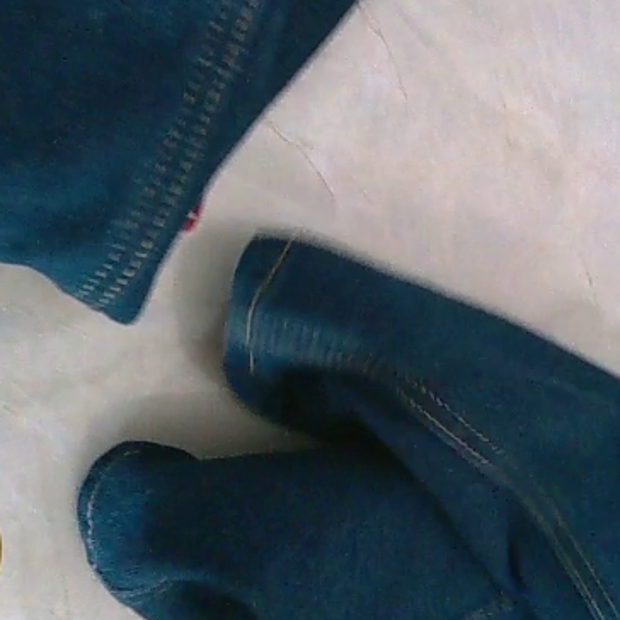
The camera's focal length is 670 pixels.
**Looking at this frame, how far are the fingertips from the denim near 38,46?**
roughly 0.118m

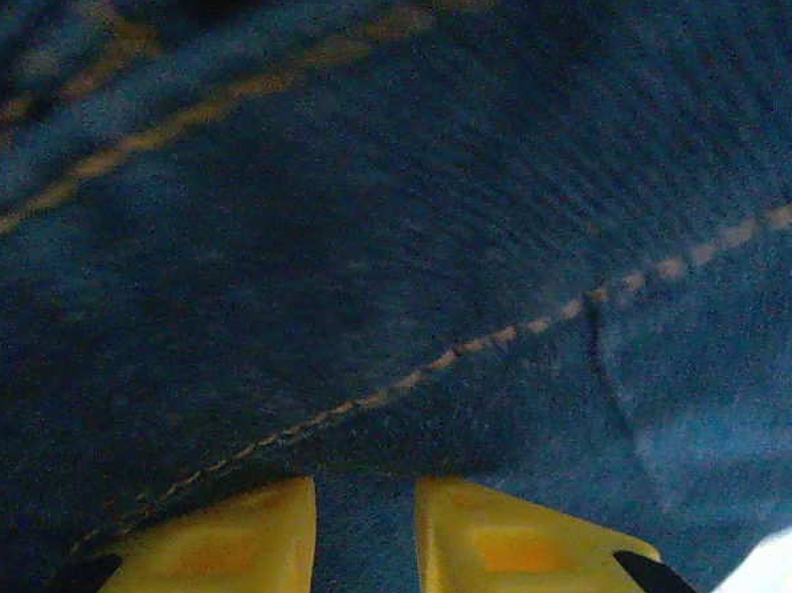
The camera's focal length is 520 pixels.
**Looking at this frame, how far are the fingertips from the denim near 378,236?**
roughly 0.048m

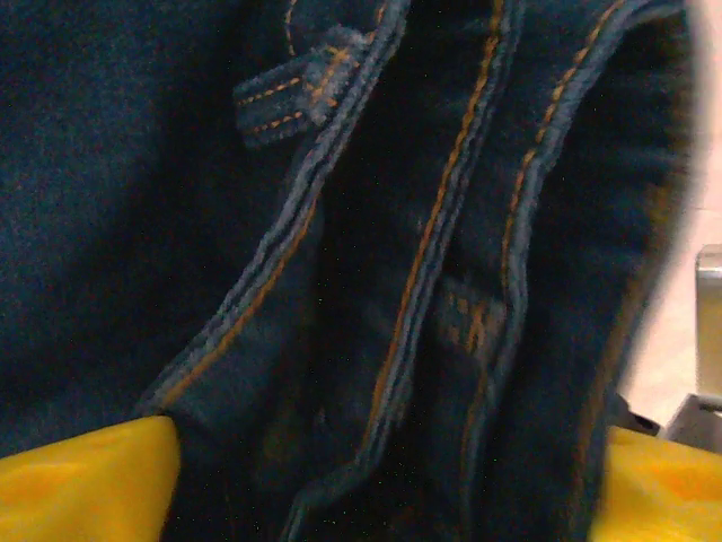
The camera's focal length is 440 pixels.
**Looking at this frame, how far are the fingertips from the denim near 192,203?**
roughly 0.077m

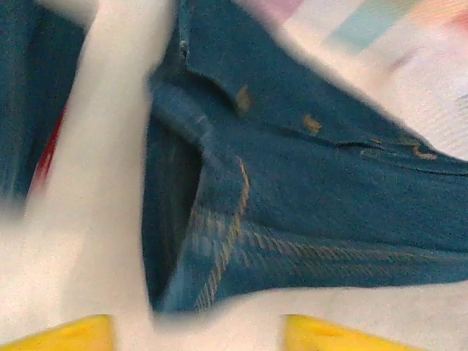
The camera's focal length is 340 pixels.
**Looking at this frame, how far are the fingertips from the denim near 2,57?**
roughly 0.239m

